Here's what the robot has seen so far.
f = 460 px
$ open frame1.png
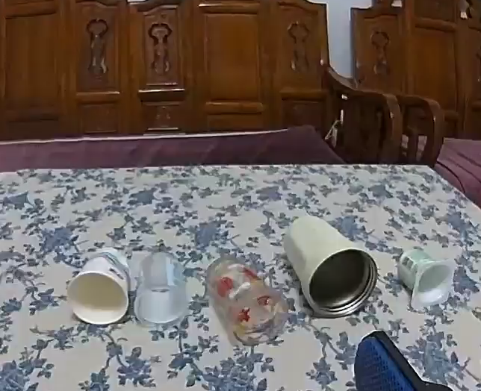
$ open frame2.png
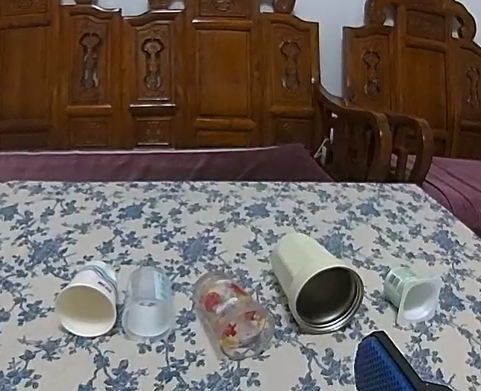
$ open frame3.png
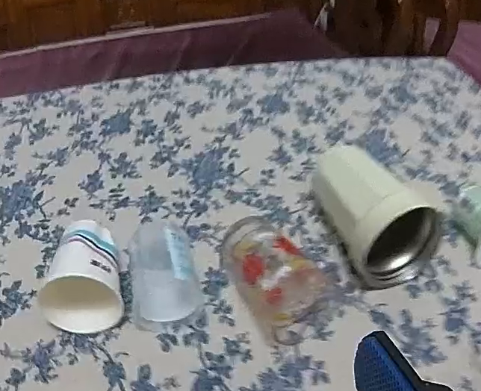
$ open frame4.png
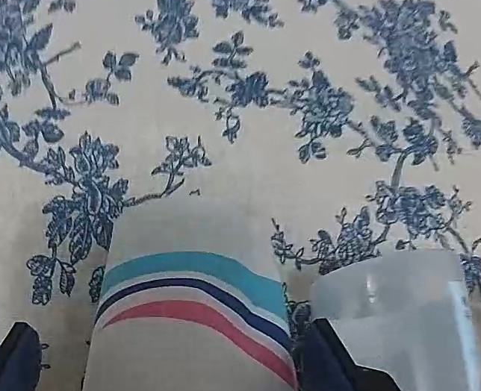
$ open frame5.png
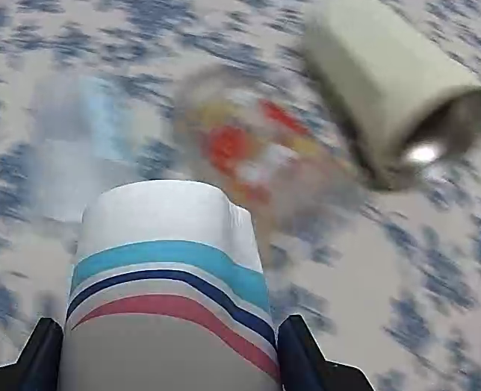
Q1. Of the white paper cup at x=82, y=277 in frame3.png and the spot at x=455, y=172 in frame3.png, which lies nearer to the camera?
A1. the white paper cup at x=82, y=277 in frame3.png

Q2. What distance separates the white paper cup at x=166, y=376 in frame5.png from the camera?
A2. about 0.09 m

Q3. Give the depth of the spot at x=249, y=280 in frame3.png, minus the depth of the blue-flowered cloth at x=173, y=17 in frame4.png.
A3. 0.15 m

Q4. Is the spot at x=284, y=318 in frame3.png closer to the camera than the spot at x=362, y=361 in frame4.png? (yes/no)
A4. no

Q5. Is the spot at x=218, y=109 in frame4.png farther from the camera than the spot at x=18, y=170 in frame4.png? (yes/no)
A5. yes

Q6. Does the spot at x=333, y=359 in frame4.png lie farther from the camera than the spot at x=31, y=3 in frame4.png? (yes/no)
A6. no

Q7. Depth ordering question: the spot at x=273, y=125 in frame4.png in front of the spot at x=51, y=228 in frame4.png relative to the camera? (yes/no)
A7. no

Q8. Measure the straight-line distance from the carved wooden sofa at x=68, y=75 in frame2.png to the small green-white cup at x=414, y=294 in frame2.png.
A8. about 1.36 m

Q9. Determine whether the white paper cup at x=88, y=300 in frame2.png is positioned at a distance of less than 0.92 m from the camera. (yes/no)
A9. yes

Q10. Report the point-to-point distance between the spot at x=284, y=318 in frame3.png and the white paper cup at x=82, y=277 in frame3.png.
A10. about 0.17 m

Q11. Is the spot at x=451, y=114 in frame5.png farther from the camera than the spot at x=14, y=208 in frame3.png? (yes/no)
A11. no

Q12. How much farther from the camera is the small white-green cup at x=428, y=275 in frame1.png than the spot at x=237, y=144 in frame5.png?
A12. 0.33 m

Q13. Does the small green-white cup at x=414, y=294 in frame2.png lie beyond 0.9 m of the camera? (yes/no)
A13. no

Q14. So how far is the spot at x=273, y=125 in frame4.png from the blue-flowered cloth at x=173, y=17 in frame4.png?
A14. about 0.08 m

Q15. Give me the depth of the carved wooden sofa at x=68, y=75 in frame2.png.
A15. about 1.49 m

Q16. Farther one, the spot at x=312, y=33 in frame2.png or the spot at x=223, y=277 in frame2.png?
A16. the spot at x=312, y=33 in frame2.png

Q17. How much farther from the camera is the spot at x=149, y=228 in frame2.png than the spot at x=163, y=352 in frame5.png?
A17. 0.67 m

